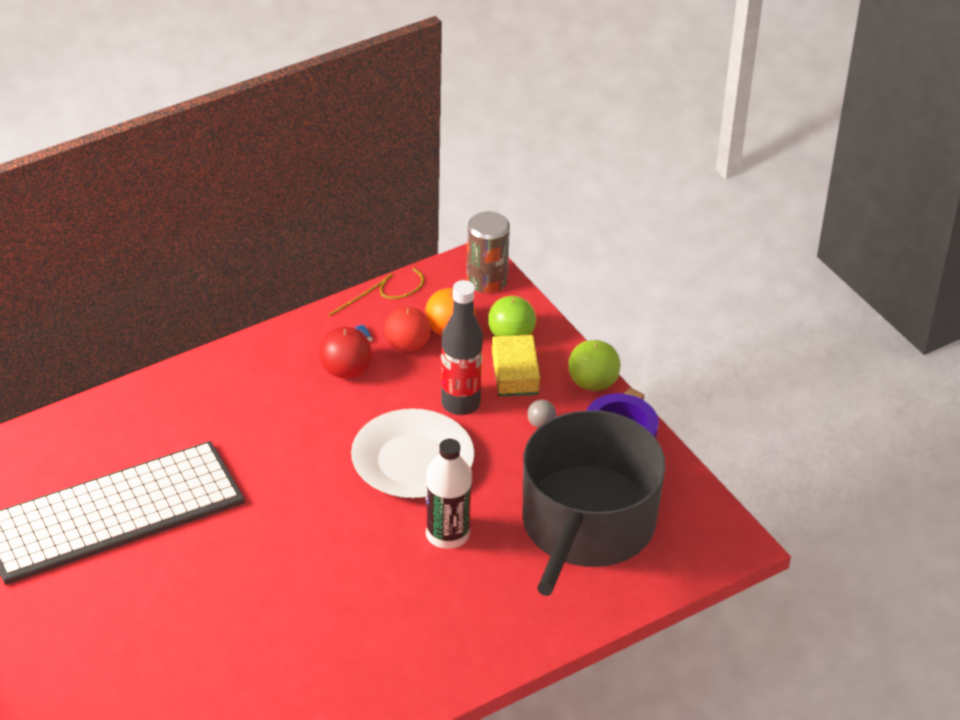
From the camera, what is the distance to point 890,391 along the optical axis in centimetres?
449.4

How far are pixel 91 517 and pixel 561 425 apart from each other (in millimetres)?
681

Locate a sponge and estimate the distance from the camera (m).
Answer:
[515,366], 3.412 m

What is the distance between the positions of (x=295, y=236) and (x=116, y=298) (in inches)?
12.61

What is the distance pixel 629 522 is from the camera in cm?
312.7

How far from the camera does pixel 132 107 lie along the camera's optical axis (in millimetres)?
5095

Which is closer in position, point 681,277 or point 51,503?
point 51,503

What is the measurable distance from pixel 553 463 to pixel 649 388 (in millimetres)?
1223

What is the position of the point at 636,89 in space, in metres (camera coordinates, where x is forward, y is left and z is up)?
(5.190, -0.360, 0.621)

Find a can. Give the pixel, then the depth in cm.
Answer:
(488, 251), 351.7 cm

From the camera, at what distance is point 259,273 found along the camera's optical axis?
12.148 ft

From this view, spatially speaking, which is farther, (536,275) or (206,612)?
(536,275)

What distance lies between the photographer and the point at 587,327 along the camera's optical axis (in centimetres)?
460.7

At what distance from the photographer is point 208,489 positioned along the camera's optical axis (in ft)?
10.64

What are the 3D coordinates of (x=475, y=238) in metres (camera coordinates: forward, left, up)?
(3.509, 0.007, 0.189)

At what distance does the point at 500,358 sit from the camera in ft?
11.23

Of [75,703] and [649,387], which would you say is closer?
[75,703]

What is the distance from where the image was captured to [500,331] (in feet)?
11.38

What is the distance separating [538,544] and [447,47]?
2322 mm
